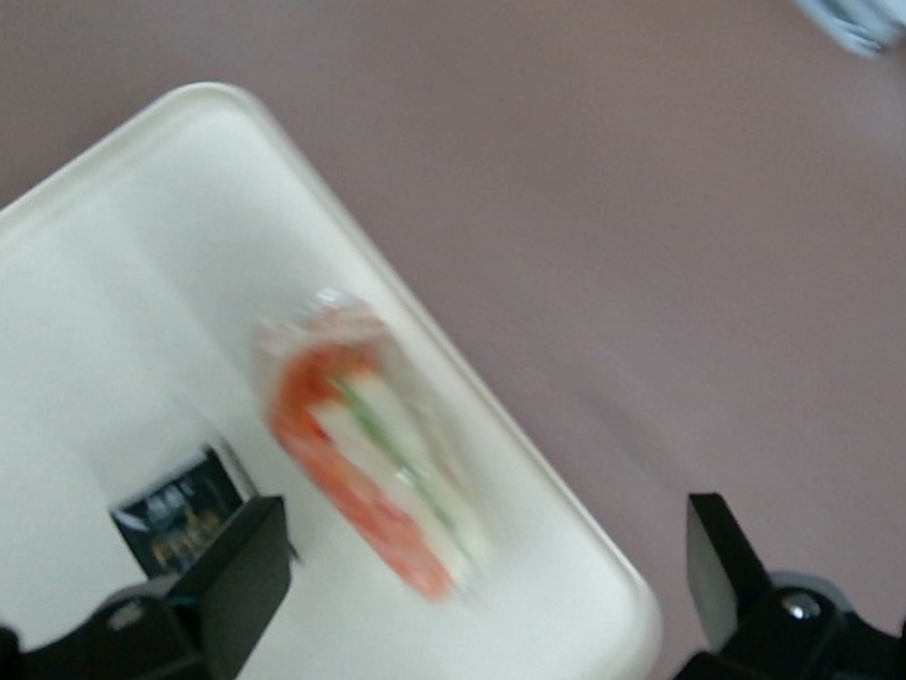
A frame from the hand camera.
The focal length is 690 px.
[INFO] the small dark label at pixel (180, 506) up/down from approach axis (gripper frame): down by 7.8 centimetres
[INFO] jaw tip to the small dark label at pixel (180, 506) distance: 23.0 centimetres
